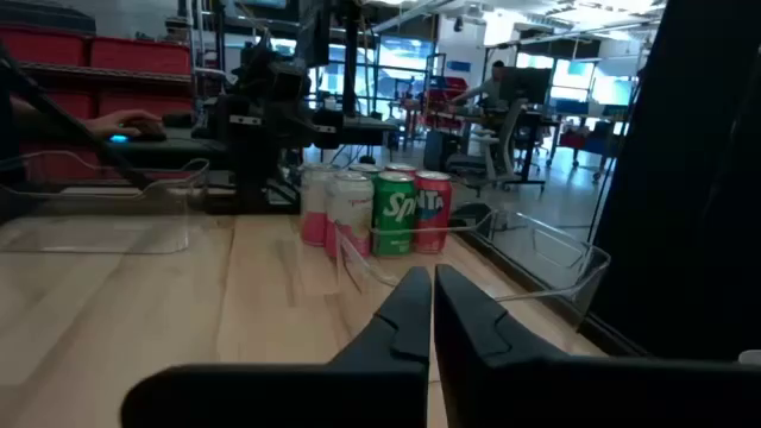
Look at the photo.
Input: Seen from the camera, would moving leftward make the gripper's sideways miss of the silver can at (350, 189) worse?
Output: no
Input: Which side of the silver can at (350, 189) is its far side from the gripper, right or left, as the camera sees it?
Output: left
